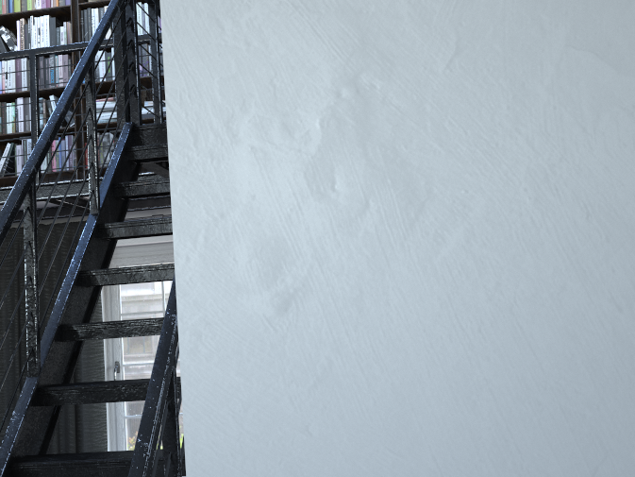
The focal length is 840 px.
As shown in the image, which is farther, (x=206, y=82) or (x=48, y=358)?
(x=48, y=358)

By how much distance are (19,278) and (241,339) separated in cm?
513

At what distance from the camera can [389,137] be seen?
2.92ft

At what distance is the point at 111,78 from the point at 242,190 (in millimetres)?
4872

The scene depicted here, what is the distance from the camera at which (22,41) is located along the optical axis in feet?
18.3

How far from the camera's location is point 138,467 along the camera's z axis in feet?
5.24

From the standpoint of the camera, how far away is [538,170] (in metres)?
0.87

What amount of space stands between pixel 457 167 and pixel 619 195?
16cm

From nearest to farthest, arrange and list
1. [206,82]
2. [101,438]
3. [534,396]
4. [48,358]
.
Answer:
[534,396], [206,82], [48,358], [101,438]

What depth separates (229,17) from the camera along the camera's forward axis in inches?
36.1

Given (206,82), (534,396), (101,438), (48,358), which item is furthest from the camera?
(101,438)

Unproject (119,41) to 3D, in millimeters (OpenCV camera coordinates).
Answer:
(-880, -874, 3609)

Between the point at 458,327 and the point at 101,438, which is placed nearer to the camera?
the point at 458,327

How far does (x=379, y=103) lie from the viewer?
2.93ft

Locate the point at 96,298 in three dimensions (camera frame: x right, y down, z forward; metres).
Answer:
(-0.78, 0.21, 2.92)

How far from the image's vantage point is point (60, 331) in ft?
8.64

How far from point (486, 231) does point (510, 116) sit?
123mm

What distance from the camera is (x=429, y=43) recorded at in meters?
0.89

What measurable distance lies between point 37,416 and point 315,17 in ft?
6.17

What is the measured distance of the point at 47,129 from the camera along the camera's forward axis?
2632 millimetres

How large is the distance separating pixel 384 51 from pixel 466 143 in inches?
5.2

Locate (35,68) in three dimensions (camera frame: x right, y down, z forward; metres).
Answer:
(-1.69, -1.01, 4.84)
